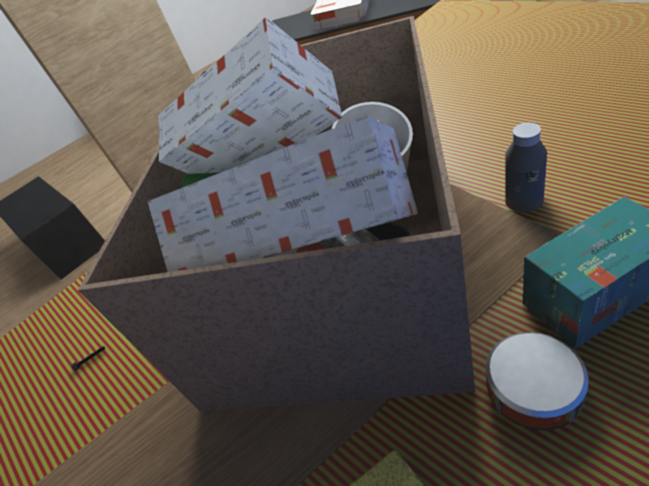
The box seen at 287,198 or the can seen at 536,381: which one is nearer the camera? -> the box
Distance of the bolt seen at 77,364 from the lens, in centimeters? -> 61.4 cm
Let me know the depth of the spot at 271,385. Measure in centimeters. -> 46.6 cm
depth of the spot at 281,471
Measure in centimeters. -> 44.6 cm
